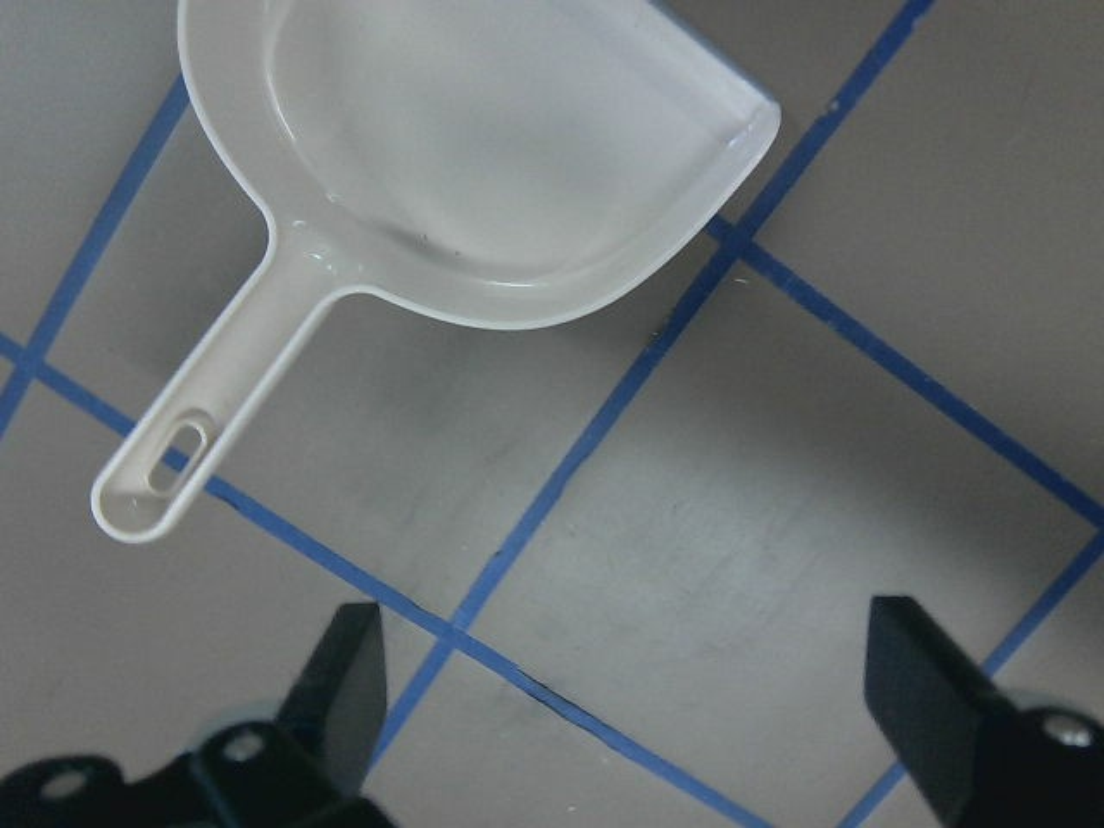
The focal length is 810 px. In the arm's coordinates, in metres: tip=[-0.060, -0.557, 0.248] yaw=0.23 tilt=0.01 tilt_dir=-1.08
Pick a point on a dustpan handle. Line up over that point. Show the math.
Dustpan handle: at (200, 413)
Going straight down, the gripper lands at: (599, 389)
Error right in the picture ≈ -0.152 m
Error up in the picture ≈ 0.010 m (as if seen from straight overhead; perspective puts the point's pixel below the landing spot)
Picture right, in the arm's axes = (cos(yaw), sin(yaw)) = (cos(0.23), sin(0.23)) = (0.974, 0.228)
Picture up, in the arm's axes = (-sin(yaw), cos(yaw)) = (-0.228, 0.974)
Move = error right × picture right + error up × picture up = -0.152 × (0.974, 0.228) + 0.010 × (-0.228, 0.974) = (-0.150, -0.025) m
Goal = tip + move = (-0.060, -0.557) + (-0.150, -0.025) = (-0.210, -0.582) m
Length of the move = √((-0.150)² + (-0.025)²) = 0.152 m
Lined up before moving (within 0.02 m)? 0.152 ≥ 0.02, so no
